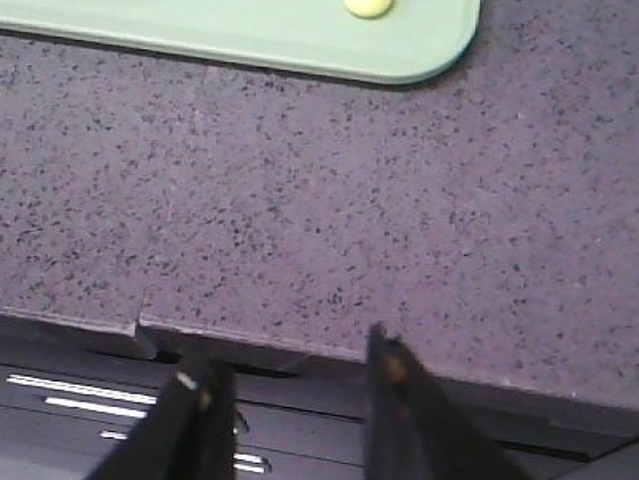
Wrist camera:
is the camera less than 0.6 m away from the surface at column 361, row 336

Yes.

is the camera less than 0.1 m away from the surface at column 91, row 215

No.

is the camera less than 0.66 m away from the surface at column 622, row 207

Yes.

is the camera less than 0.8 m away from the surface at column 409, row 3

Yes.

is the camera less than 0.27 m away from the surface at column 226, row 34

No.

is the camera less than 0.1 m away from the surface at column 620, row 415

No.

